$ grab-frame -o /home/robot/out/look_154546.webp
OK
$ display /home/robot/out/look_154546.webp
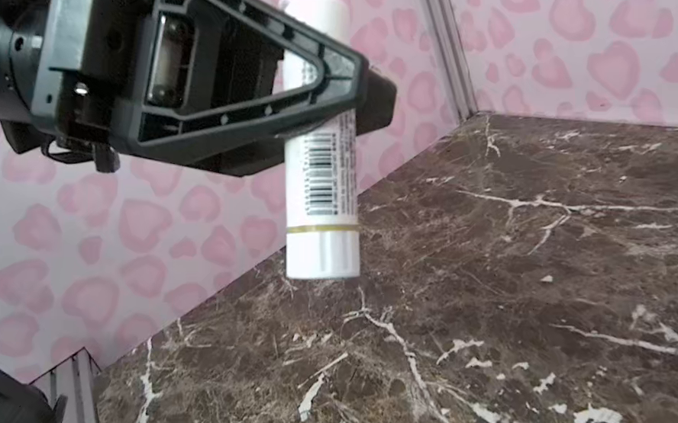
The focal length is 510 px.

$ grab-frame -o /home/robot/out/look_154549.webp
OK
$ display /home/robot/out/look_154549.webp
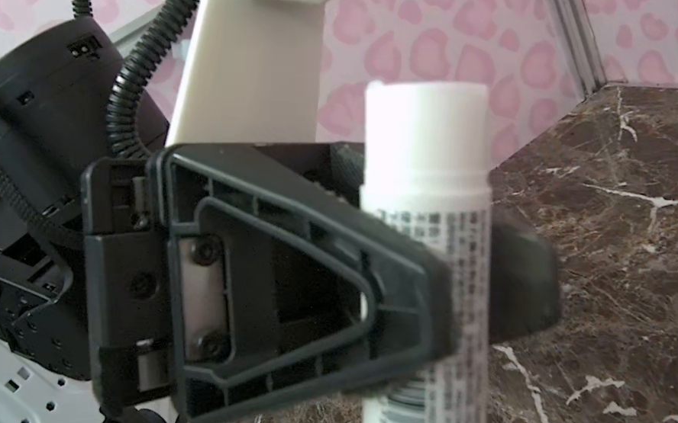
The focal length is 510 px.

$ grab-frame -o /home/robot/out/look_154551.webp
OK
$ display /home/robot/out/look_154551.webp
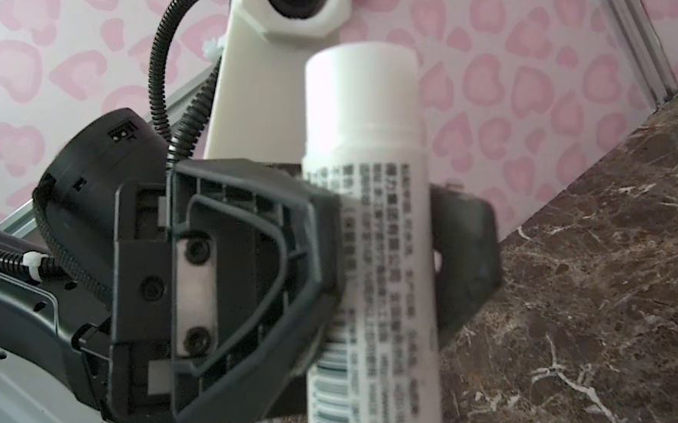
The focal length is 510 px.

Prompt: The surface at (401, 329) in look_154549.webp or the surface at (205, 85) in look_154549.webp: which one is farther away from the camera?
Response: That's the surface at (205, 85) in look_154549.webp.

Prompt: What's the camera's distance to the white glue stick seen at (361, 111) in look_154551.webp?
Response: Roughly 9.4 centimeters from the viewpoint.

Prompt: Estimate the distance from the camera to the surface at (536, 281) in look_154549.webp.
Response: Somewhere near 9.8 centimeters.

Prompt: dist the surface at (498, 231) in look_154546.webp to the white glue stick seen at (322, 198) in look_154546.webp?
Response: About 44.8 centimeters, straight-line.

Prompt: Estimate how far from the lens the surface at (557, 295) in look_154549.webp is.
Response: Approximately 9.8 centimeters.

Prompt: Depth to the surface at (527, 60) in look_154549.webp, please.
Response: 81.4 centimeters.

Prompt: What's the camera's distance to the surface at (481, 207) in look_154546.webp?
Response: Maybe 63.0 centimeters.

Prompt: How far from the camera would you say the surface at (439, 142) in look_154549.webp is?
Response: Approximately 9.1 centimeters.

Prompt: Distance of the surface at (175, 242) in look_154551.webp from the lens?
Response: Its depth is about 13.9 centimeters.

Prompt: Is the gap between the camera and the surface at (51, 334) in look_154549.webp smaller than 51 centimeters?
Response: yes

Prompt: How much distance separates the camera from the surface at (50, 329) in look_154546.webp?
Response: Approximately 69.9 centimeters.

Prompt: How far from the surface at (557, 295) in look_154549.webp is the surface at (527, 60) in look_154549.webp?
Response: Estimated: 80.0 centimeters.

